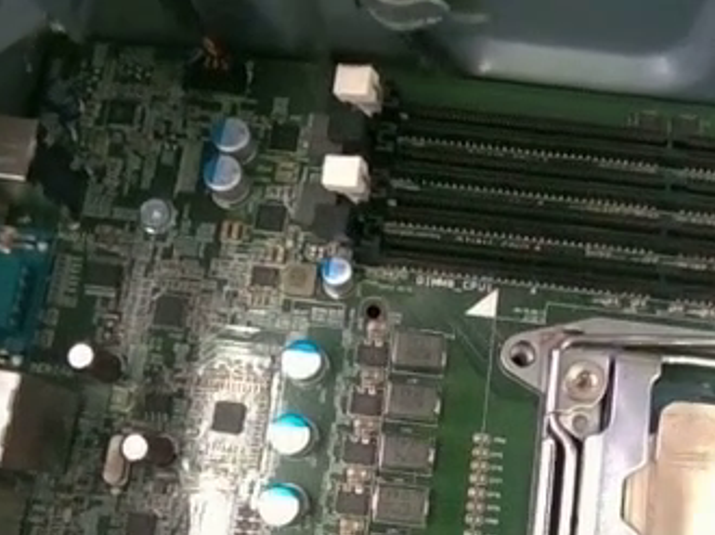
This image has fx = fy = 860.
Query: Is pixel (488, 297) out past 110 millimetres from the camera? Write 1 for yes and 0 for no.
Result: 1
Query: What's the camera's distance to pixel (141, 118)?
Result: The camera is separated from pixel (141, 118) by 199 millimetres.
Query: Tell me the distance from the camera to pixel (345, 384).
Result: In camera coordinates, pixel (345, 384) has a depth of 179 millimetres.
Query: Using depth, how far is pixel (488, 297) from pixel (490, 414)?
Result: The distance from pixel (488, 297) to pixel (490, 414) is 25 millimetres.
